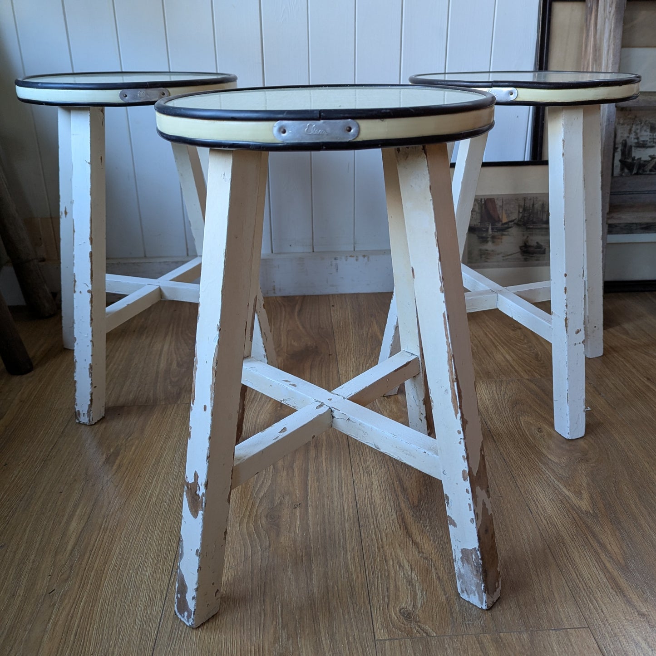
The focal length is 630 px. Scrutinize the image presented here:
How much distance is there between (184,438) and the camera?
1137 millimetres

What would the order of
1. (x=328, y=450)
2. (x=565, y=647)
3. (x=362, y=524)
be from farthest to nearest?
(x=328, y=450)
(x=362, y=524)
(x=565, y=647)

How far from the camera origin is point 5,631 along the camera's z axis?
0.75 m

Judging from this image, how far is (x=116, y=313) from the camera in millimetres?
1201

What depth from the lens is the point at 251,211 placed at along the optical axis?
0.66m

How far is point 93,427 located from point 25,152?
82 cm

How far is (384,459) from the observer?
1.07 m

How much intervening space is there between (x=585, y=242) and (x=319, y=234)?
2.32 ft

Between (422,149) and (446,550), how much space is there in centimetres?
55

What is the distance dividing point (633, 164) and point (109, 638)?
1.55m

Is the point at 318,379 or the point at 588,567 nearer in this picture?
the point at 588,567

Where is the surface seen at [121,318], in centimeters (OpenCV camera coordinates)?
(-40, -2, 122)

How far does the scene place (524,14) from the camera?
1.51m

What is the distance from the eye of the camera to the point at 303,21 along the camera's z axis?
150 cm

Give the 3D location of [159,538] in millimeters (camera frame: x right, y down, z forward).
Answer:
(-241, 301, 894)

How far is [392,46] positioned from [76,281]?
945 mm

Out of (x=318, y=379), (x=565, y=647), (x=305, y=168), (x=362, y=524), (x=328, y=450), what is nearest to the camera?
(x=565, y=647)

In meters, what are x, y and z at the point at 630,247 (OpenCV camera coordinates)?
(0.84, -0.22, 1.74)

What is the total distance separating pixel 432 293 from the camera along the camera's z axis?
69 cm

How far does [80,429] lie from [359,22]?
1125 mm

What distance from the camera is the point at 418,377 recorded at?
3.42ft

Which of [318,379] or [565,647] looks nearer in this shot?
[565,647]
